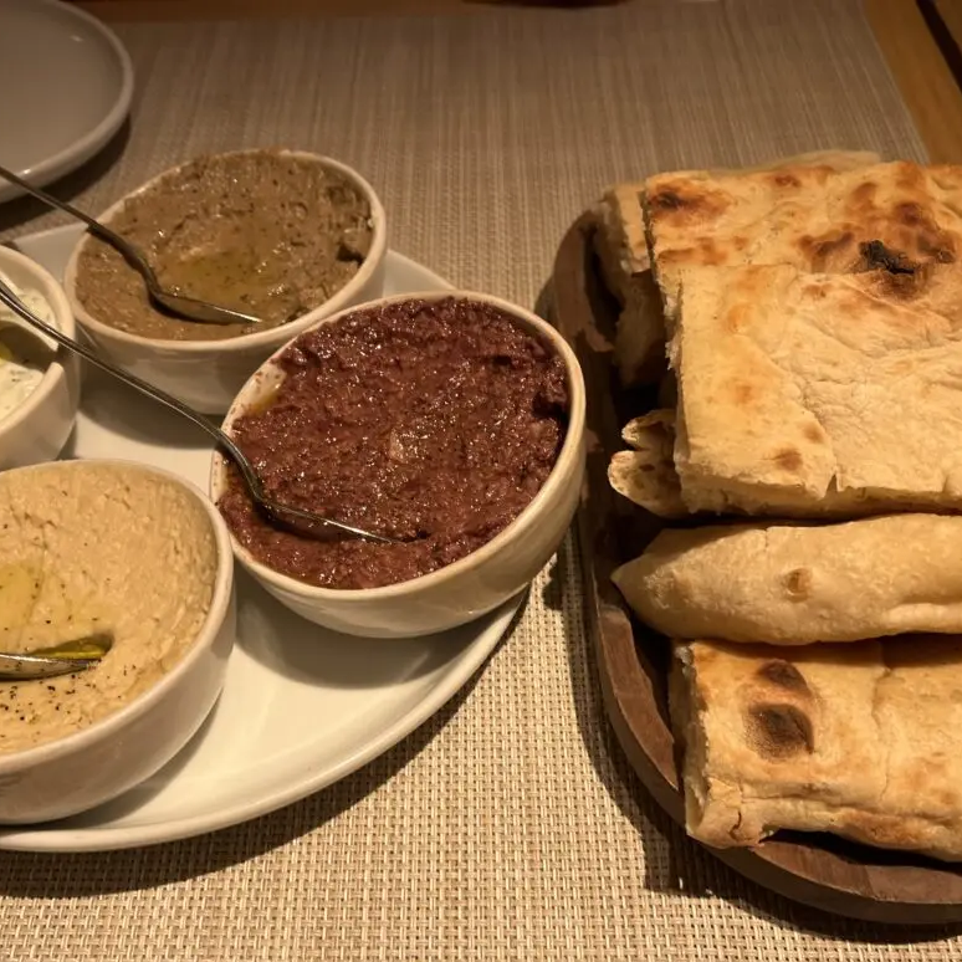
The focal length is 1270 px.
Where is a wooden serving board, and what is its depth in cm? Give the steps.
Location: (648, 669)
Endpoints: (552, 275), (952, 919)
Apparent span = sqrt((952 - 552)^2 + (919 - 275)^2) = 758 px
Physical span: about 20.9 cm
Depth = focal length * physical span / apparent span = 1270 * 20.9 / 758 = 35.0 cm
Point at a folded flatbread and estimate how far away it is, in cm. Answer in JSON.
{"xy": [902, 740], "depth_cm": 32.1}
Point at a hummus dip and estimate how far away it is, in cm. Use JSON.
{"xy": [16, 602], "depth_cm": 38.6}
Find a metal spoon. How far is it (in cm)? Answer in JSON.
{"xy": [198, 419], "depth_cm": 39.0}
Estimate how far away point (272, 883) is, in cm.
35.7
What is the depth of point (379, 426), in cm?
39.4
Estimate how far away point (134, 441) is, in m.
0.460
